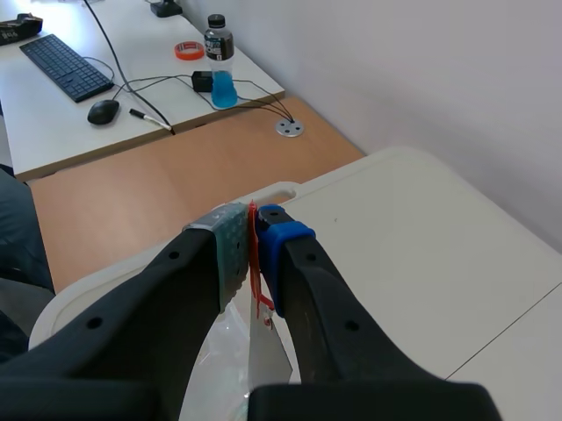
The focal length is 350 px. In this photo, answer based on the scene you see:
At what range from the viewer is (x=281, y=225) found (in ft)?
0.349

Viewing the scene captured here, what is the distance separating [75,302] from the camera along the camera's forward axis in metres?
0.341

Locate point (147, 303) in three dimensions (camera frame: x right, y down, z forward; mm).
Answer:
(-29, 20, 71)

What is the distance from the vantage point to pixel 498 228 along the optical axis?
0.425 meters

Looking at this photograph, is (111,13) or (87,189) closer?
(87,189)

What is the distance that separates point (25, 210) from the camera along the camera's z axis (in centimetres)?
91.5

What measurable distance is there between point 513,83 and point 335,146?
415mm

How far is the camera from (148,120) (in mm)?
865

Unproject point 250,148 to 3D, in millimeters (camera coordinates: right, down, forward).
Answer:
(-86, -144, 830)

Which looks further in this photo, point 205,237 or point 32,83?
point 32,83

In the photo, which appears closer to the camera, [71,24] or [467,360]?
[467,360]

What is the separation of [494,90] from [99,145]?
0.808 metres

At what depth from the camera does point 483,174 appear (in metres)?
0.595

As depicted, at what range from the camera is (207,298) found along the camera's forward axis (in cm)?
9.8

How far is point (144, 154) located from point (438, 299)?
0.699 meters

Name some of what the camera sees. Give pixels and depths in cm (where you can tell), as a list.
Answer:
- thin orange handle (255,263)
- clear beaker (220,352)
- bottle (220,61): 83.7 cm
- mouse (103,110): 85.0 cm
- keyboard (65,65): 99.5 cm

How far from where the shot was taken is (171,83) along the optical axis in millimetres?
979

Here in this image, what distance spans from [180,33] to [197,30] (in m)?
0.064
